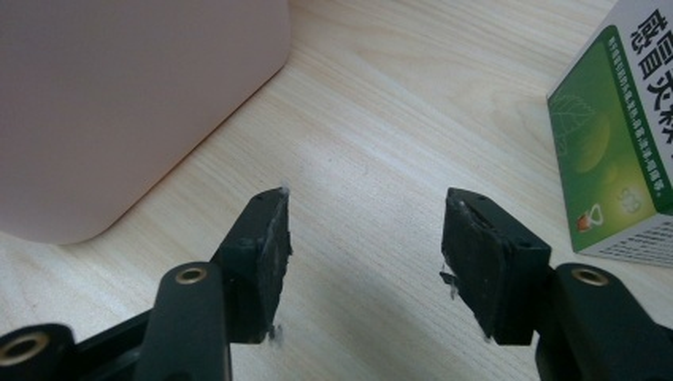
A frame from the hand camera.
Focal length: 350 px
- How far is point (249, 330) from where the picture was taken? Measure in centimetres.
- 7.2 centimetres
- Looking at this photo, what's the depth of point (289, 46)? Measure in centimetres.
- 17.6 centimetres
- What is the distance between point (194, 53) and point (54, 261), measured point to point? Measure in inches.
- 3.8 inches
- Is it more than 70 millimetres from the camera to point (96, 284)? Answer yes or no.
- Yes
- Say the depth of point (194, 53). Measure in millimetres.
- 128 millimetres
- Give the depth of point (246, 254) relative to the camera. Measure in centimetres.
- 6.7 centimetres
